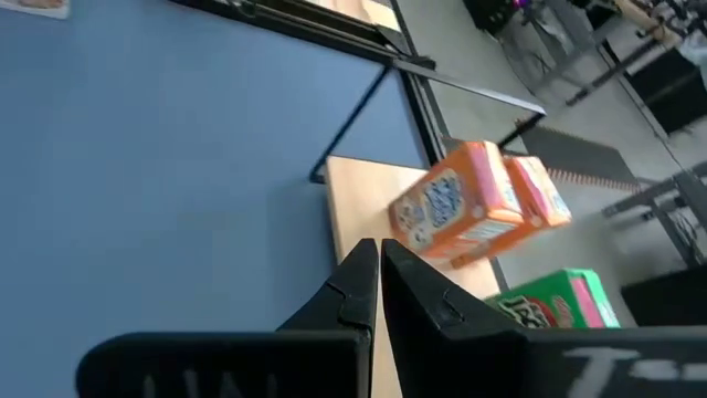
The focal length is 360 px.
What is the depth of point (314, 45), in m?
0.555
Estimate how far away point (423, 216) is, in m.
0.336
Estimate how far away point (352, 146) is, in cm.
48.2
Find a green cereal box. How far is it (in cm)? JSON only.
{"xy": [558, 302], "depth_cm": 28.3}
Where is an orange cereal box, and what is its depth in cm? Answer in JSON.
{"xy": [457, 209], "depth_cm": 30.0}
